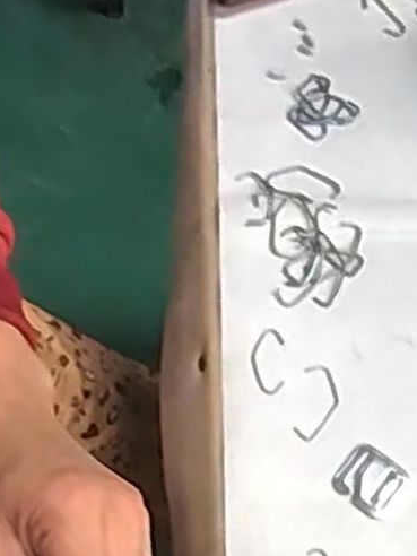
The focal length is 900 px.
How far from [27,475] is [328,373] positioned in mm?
237

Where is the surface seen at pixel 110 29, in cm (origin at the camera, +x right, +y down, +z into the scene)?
(-16.8, -41.5, 158.9)

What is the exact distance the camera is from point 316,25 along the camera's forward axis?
1.950ft

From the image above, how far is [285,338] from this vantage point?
1.637ft

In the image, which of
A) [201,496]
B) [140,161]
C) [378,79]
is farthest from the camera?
[140,161]

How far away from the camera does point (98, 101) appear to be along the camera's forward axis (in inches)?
61.40

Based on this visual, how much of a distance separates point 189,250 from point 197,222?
0.057 ft

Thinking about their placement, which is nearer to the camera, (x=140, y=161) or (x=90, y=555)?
(x=90, y=555)

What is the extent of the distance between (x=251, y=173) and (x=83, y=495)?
29.4cm

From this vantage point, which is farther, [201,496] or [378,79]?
[378,79]

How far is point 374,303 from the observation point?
1.696 feet

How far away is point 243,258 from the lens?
518mm

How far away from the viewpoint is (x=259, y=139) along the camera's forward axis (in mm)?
555

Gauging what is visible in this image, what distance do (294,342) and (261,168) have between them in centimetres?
11.1

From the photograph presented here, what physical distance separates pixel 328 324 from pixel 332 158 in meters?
0.107

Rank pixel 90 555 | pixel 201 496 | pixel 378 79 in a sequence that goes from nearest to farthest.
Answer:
pixel 90 555, pixel 201 496, pixel 378 79

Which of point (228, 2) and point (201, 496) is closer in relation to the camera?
point (201, 496)

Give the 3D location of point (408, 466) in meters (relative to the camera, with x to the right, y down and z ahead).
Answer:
(0.106, 0.100, 0.472)

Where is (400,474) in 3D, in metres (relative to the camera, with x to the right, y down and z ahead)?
(0.102, 0.104, 0.469)

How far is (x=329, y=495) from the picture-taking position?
46.1 centimetres

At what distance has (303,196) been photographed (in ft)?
1.761

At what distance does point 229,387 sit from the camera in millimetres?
484

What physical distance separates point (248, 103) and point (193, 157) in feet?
0.154
